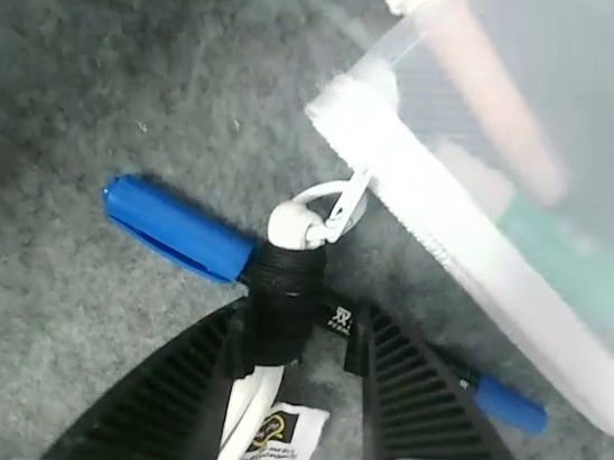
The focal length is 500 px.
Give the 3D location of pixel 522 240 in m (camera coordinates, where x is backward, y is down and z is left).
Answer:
(-0.141, 0.003, -0.059)

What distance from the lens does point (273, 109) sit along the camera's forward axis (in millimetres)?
132

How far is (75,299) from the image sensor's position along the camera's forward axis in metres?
0.144

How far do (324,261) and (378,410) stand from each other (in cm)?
4.8

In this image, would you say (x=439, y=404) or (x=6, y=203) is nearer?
(x=439, y=404)

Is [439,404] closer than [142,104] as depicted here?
Yes

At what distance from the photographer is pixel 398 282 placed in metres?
0.144

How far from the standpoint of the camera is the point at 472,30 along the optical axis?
5.00 inches

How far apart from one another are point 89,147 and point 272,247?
56mm

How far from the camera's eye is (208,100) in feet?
0.430

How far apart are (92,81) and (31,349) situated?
0.264 ft

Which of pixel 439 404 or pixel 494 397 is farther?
pixel 494 397

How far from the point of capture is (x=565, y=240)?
0.464 feet

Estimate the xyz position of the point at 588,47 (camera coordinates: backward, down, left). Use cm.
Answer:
(-12.9, -4.6, -7.1)

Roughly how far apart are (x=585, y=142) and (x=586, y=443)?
93 mm

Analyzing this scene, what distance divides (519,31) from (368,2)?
0.038m

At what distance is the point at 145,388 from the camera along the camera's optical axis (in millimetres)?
95

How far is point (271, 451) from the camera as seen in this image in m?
0.155

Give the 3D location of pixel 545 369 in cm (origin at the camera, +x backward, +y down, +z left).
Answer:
(-14.9, 4.1, -6.9)

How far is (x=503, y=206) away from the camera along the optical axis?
138 mm
